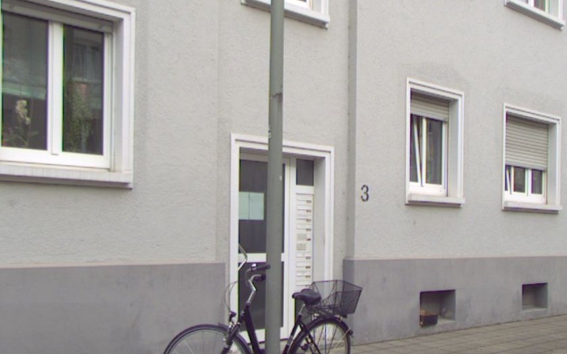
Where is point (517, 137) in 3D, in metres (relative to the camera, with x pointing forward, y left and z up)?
(11.09, -3.81, 0.62)

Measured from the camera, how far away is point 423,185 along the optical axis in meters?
9.48

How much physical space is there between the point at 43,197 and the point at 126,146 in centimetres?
92

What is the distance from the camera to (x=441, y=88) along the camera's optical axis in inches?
375

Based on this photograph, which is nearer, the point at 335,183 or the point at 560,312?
the point at 335,183

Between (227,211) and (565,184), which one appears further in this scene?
(565,184)

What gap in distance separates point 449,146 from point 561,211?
10.3 feet

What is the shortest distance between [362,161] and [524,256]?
391 centimetres

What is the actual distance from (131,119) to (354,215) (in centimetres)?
318

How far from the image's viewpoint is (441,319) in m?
9.32

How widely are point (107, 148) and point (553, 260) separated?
26.4 ft

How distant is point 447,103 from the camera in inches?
386

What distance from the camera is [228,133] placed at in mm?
7209

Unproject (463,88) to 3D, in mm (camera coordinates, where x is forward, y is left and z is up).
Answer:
(9853, -2596, 1217)

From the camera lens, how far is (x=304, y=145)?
26.0ft

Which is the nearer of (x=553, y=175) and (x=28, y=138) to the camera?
(x=28, y=138)

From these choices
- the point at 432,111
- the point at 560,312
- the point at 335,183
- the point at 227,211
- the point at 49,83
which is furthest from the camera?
the point at 560,312

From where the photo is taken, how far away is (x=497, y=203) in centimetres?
1034

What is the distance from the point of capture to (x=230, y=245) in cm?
717

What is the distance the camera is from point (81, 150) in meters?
6.59

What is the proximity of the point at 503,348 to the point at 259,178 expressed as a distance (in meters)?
3.56

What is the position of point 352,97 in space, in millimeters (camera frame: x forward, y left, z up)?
(8417, -850, 937)

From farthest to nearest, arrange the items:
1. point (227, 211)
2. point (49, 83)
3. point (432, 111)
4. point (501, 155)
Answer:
point (501, 155) > point (432, 111) > point (227, 211) > point (49, 83)
